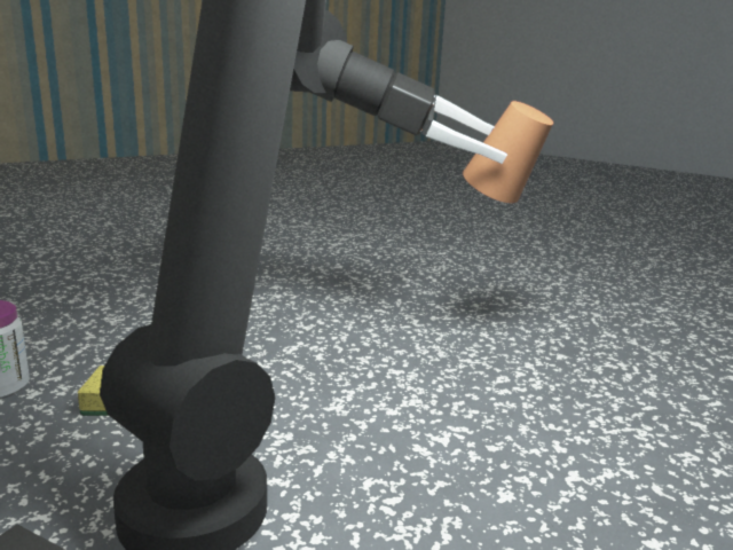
From the camera, how far is the cup located at column 520, row 151? Measure in cm.
~76 centimetres

How far away does the spot at column 280, row 288 sit from the point where this was shot? Measure in cm.
~112 centimetres

If you stretched a string from the spot at column 70, row 518 straight to the cup located at column 520, row 151, how long would it be? Measure in cm.
~63 centimetres

Depth to the spot at column 93, row 359, please. Measure in cm.
~81 centimetres

Using depth, how far is the spot at column 280, row 288 from the spot at column 96, row 122? Measure in cm.
~195 centimetres

